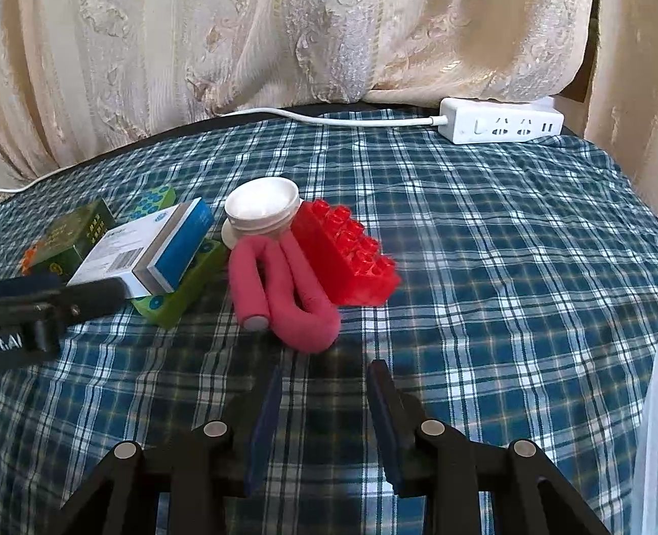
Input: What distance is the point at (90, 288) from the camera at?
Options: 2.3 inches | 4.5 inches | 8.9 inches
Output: 4.5 inches
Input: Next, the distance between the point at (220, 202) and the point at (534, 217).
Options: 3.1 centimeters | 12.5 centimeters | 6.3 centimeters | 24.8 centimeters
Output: 24.8 centimeters
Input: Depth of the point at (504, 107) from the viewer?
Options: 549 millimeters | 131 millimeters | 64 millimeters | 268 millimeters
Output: 268 millimeters
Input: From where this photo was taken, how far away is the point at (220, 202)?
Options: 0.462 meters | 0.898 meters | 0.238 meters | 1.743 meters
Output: 0.238 meters
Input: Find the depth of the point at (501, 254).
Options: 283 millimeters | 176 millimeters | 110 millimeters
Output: 176 millimeters
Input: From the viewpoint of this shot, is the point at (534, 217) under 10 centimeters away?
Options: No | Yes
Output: No
